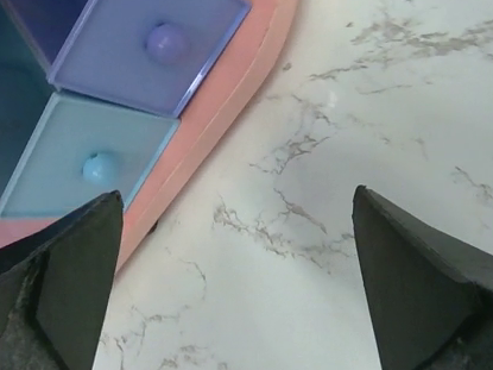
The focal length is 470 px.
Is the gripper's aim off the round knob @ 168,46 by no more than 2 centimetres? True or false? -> false
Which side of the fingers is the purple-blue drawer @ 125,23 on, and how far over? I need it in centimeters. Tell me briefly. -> I'd say 4.9 centimetres to the left.
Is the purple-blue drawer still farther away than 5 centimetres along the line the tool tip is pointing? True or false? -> true
